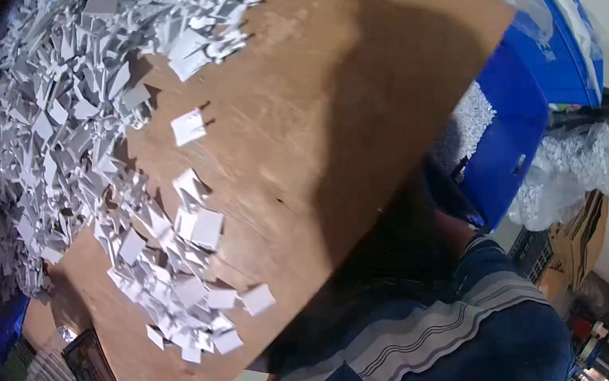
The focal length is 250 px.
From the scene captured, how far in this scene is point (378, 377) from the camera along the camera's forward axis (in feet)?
0.66

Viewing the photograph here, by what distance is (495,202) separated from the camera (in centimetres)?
66.3

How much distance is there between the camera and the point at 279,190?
8.22 inches

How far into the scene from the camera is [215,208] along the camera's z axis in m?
0.20

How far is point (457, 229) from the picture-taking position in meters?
0.47

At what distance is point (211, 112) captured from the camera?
18.7 centimetres

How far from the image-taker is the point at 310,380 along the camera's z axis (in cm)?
26.0

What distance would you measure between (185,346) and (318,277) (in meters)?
0.17

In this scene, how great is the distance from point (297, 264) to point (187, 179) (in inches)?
4.95

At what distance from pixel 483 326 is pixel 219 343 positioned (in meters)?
0.29

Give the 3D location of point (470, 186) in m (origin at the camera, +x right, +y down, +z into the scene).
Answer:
(0.624, -0.021, 0.770)

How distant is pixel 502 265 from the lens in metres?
0.27

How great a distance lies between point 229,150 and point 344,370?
28.6 cm

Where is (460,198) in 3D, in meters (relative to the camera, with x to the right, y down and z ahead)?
(0.558, 0.025, 0.755)

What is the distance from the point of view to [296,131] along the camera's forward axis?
201 mm

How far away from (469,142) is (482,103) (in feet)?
0.67

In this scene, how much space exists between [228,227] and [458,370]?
272mm

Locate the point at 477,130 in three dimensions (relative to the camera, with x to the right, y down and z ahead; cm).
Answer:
(72.3, -26.8, 82.6)
